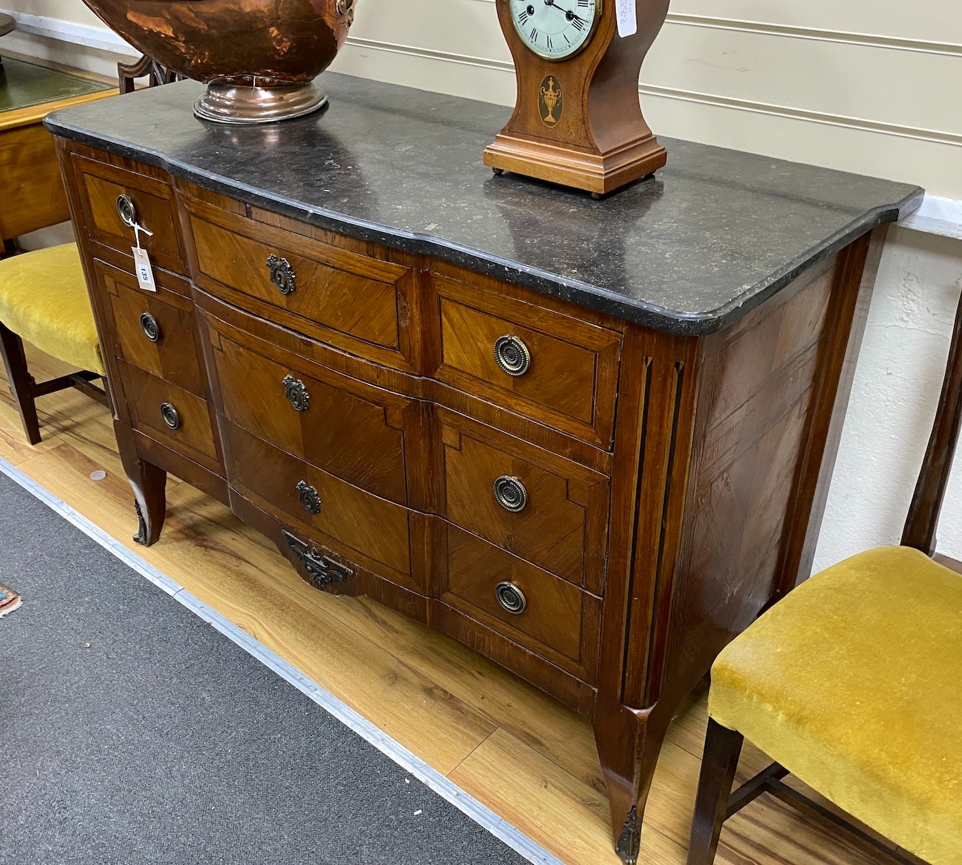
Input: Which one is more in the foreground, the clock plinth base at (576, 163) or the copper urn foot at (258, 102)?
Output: The clock plinth base.
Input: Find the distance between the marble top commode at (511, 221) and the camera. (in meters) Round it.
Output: 1.88 m.
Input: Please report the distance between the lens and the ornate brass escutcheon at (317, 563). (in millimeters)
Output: 2323 mm.
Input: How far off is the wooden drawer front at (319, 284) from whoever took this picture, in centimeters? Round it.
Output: 200 cm.
